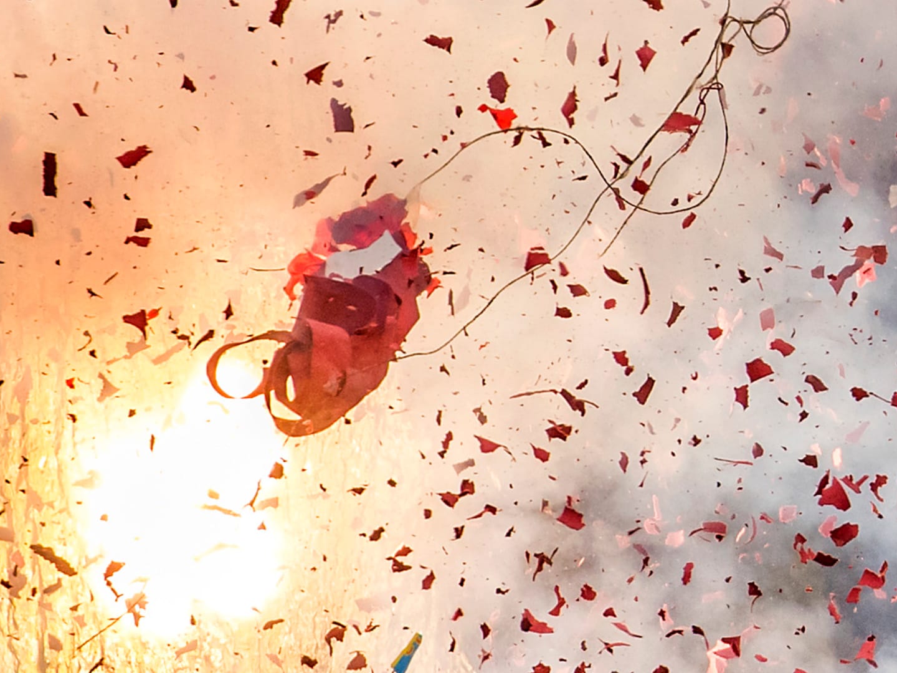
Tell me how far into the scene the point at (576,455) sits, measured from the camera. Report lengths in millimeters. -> 1106 mm
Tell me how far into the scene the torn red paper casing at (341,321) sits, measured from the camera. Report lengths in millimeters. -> 1066 mm
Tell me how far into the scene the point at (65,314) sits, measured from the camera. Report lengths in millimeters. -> 1041 mm
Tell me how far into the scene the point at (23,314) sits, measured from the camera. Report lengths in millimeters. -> 1037 mm
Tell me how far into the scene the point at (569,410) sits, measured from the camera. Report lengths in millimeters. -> 1105 mm
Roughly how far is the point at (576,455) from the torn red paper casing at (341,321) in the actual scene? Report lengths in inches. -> 13.6 in
